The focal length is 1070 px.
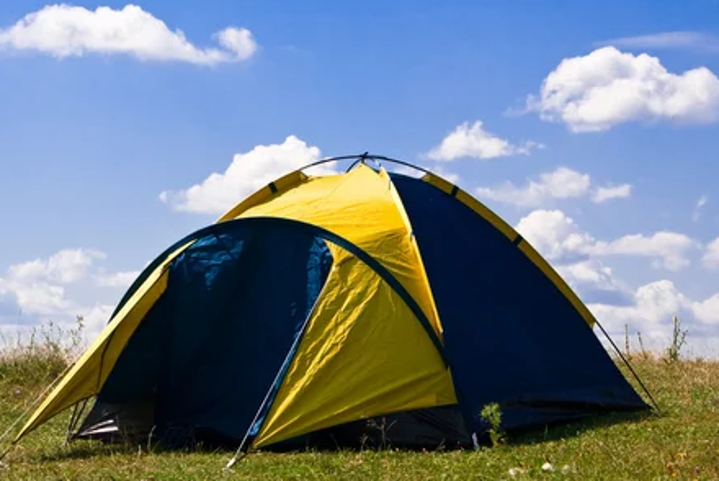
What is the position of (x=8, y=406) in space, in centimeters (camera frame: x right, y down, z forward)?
(-511, 242, 1559)

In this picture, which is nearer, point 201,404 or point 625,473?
point 625,473

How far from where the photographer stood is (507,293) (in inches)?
479

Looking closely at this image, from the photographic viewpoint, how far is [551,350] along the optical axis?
1223cm

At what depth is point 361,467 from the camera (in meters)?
9.67

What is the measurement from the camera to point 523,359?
38.7ft

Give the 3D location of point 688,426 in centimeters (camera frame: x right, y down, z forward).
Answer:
(322, 181, 1047)

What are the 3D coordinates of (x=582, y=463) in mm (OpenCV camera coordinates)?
(1893, 1893, 9096)

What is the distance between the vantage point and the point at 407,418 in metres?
10.8

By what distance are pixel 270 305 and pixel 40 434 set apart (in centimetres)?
370

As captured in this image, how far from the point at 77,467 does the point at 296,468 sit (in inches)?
87.0

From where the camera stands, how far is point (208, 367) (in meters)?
11.7

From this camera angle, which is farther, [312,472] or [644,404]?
[644,404]

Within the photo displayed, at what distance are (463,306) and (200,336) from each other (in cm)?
290

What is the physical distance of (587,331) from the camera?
42.1ft

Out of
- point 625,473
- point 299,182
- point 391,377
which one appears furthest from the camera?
point 299,182

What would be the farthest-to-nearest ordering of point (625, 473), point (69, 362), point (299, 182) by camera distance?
point (69, 362) → point (299, 182) → point (625, 473)

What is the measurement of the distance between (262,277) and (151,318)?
1429 mm

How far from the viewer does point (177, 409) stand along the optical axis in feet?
38.8

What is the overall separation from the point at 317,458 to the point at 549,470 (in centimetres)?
232

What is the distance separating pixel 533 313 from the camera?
1234 centimetres

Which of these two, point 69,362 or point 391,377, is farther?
point 69,362

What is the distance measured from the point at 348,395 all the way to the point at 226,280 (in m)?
1.98
